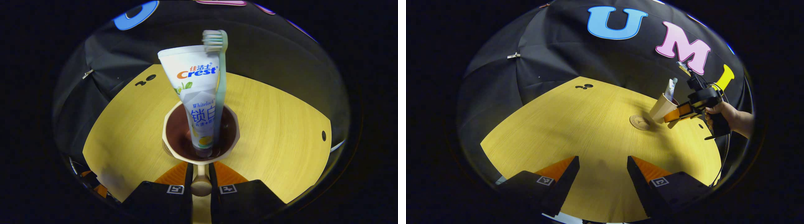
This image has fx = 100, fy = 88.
The round cork coaster at pixel (639,122) appears at a camera distance of 38.3 centimeters.
The surface at (613,67) appears at a camera distance of 53.5 centimeters.
The round desk at pixel (567,124) appears at a camera distance of 30.4 centimeters.
The surface at (604,71) appears at a camera distance of 58.0 centimeters.
The surface at (688,112) appears at a camera distance of 21.8 centimeters.
The surface at (609,182) appears at a camera distance of 17.9 centimeters.
